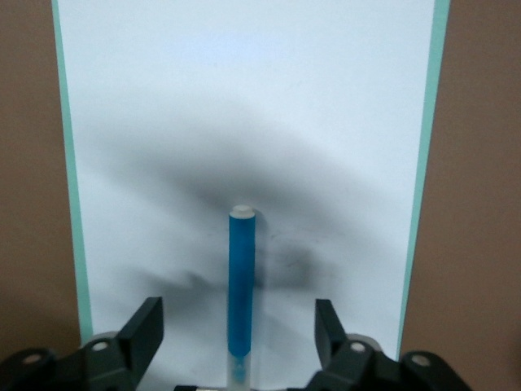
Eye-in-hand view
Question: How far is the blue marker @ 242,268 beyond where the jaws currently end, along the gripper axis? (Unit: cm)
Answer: 2.8 centimetres from the fingertips.

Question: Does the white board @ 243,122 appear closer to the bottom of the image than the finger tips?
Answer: No.

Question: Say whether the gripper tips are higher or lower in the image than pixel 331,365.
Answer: In the image, the gripper tips appear higher than pixel 331,365.

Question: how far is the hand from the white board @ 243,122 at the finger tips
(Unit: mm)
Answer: Distance is 106 millimetres.

